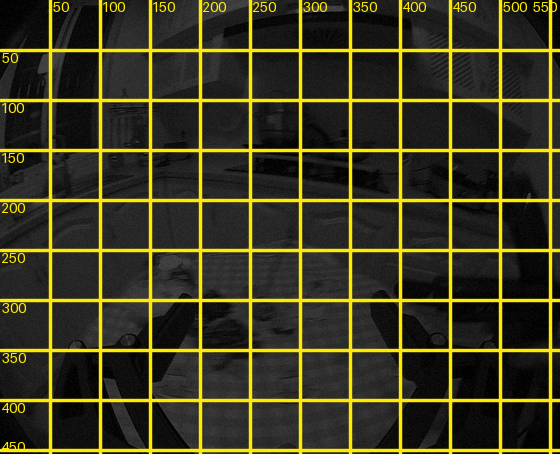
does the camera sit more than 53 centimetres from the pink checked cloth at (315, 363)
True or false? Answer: False.
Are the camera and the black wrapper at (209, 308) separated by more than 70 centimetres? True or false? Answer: False.
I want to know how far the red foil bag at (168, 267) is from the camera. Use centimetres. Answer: About 34.7 centimetres.
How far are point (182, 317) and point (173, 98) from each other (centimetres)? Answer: About 182.7 centimetres.
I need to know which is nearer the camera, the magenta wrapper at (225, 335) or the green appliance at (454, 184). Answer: The magenta wrapper.
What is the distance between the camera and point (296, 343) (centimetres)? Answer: About 27.2 centimetres.
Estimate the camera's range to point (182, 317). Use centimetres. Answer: About 9.3 centimetres.
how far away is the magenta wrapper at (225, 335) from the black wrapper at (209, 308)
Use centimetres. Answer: About 7.7 centimetres.
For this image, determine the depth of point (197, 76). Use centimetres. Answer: About 104.5 centimetres.
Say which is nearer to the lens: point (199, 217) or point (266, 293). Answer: Point (266, 293).
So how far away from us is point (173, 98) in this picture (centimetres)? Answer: About 129.4 centimetres.
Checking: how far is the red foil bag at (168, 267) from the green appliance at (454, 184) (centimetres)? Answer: About 104.1 centimetres.
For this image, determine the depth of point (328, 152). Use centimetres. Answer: About 90.2 centimetres.
